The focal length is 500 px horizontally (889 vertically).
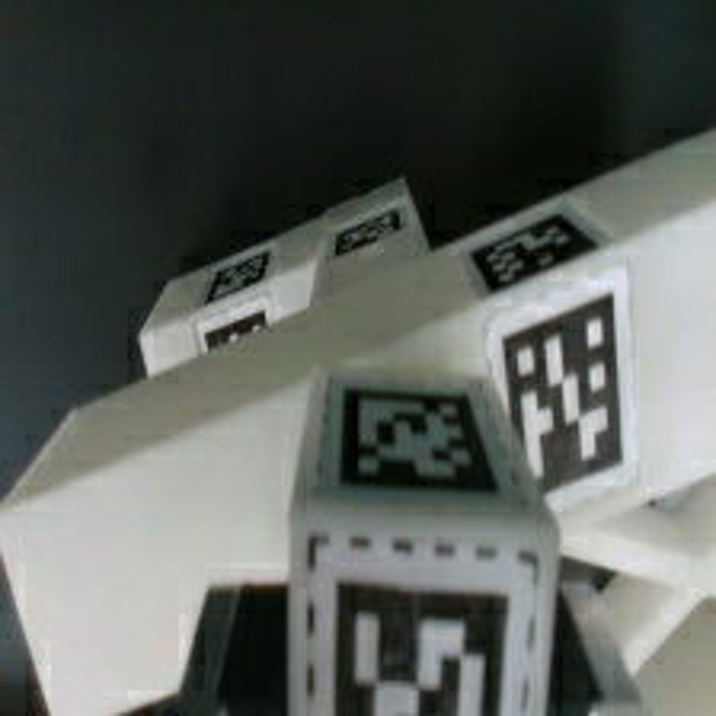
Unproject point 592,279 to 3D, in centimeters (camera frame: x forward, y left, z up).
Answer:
(8.9, -4.0, 0.7)

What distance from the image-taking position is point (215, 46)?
175 mm

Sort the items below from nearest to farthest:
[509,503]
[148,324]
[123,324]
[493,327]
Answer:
[509,503], [493,327], [148,324], [123,324]

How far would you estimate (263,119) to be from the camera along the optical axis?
17.9cm

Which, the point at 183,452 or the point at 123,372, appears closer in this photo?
the point at 183,452

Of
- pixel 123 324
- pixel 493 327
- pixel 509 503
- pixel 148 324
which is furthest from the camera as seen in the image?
pixel 123 324

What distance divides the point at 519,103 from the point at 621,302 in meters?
0.10

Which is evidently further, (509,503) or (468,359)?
(468,359)

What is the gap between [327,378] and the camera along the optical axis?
3.17 inches

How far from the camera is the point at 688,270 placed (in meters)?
0.09

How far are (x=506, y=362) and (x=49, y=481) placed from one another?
0.292ft

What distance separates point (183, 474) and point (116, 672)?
0.03m

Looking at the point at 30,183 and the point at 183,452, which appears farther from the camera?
the point at 30,183

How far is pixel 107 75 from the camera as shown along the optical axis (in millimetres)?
176

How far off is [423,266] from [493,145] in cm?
8.4

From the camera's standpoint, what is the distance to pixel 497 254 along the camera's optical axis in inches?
4.06

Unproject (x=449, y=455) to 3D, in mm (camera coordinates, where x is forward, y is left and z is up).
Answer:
(67, -11, -8)

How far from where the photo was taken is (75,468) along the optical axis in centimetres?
10.0

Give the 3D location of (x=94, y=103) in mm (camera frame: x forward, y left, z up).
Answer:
(177, 94, 49)

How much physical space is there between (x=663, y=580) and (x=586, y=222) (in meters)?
0.05

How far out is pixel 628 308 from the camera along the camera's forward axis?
90 mm

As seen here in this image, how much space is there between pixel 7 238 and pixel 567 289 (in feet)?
0.63

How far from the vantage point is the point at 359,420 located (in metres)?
0.07
